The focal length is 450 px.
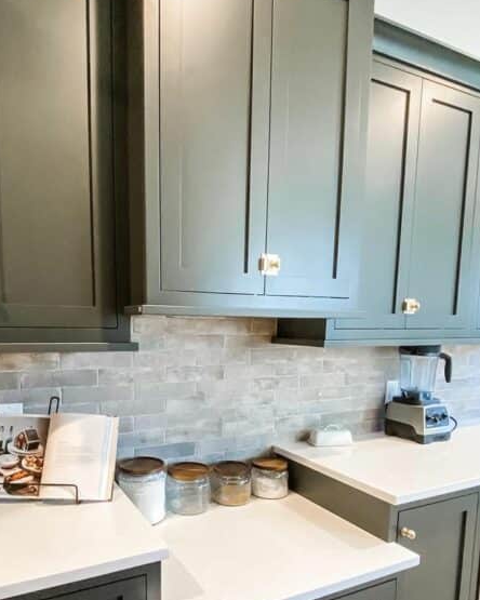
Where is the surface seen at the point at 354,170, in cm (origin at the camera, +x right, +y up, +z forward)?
(36, 39, 158)

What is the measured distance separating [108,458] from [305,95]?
1250 millimetres

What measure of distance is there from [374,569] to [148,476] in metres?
0.76

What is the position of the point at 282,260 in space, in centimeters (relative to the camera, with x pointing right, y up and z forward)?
(12, 11, 143)

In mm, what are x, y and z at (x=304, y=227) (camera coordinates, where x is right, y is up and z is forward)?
(191, 207, 1483)

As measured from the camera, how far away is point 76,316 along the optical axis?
123 cm

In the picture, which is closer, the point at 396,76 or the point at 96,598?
the point at 96,598

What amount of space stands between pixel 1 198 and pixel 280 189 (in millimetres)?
777

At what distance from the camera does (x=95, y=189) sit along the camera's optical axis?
1.28 m

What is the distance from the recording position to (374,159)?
1.85 meters

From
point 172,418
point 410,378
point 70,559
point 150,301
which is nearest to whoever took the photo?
point 70,559

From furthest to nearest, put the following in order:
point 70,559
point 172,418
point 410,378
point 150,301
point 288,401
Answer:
point 410,378 > point 288,401 > point 172,418 > point 150,301 > point 70,559

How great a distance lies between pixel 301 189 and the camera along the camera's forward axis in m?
1.48

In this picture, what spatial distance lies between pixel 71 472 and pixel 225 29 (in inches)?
51.8

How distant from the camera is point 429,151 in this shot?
79.4 inches

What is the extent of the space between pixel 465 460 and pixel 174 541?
125cm

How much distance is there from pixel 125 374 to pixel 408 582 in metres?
1.23

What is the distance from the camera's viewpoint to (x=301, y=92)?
4.88ft

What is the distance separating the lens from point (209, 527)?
1452 millimetres

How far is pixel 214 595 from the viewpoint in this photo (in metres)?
1.07

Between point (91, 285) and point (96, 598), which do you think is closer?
point (96, 598)

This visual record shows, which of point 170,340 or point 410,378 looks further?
point 410,378

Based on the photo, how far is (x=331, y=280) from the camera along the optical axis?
1.54 m
